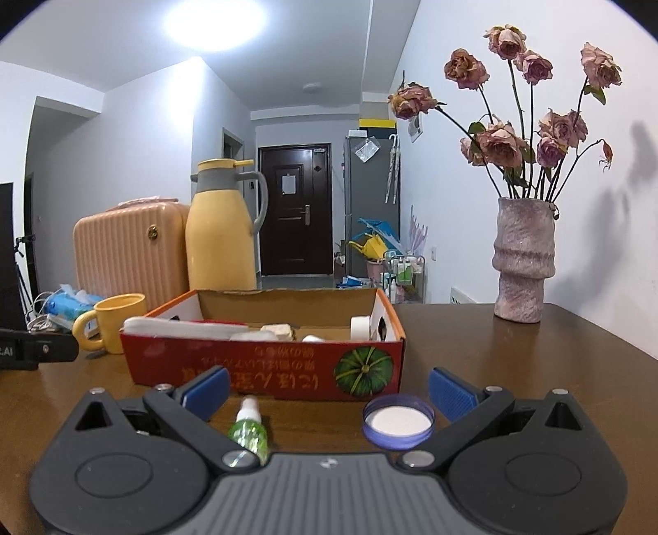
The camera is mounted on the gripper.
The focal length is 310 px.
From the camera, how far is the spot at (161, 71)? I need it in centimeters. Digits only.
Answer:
220
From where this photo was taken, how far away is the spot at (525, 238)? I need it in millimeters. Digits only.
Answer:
473
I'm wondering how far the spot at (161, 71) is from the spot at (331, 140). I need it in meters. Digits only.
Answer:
2.83
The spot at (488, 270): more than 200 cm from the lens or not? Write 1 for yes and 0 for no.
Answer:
0
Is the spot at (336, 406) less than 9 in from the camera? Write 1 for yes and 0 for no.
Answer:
0
